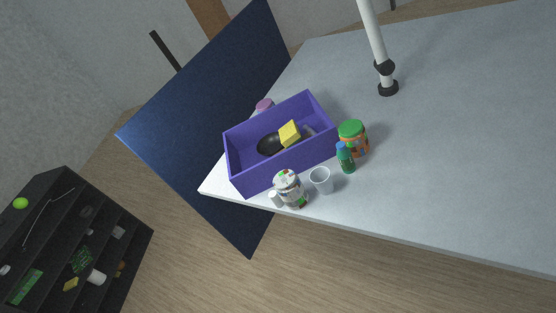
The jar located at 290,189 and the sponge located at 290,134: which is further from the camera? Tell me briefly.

I'd go with the sponge.

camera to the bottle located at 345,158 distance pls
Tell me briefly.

I'd say 35in.

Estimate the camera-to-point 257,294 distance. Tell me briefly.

I'd estimate 64in.

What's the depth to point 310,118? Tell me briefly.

I'd estimate 48in.

